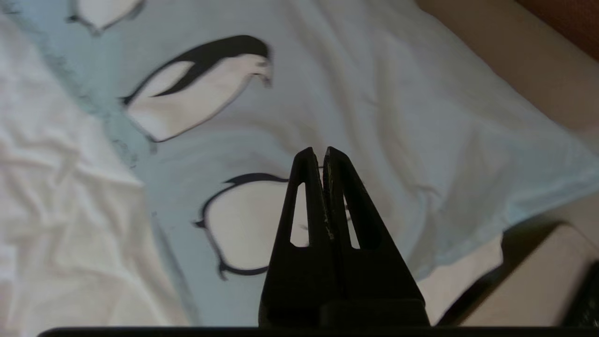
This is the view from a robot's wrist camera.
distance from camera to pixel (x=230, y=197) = 0.220m.
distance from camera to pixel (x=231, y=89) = 0.228m.
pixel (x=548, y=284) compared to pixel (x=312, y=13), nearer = Pixel (x=312, y=13).
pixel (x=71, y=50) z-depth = 0.295m.
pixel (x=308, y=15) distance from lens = 0.237m.
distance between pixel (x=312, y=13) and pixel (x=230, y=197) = 0.156m.
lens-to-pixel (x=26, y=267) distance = 0.313m.
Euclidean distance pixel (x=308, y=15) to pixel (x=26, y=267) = 0.371m.
